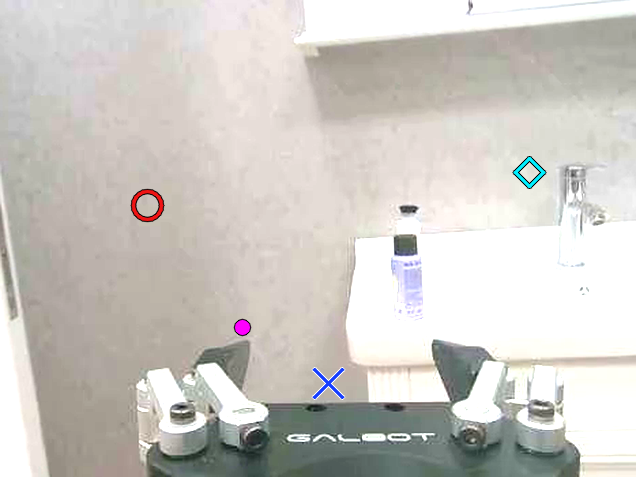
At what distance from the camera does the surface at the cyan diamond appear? 98.9 centimeters
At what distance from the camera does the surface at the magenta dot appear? 108.5 centimeters
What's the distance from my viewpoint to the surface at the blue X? 109.3 centimeters
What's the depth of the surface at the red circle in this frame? 105.8 centimeters
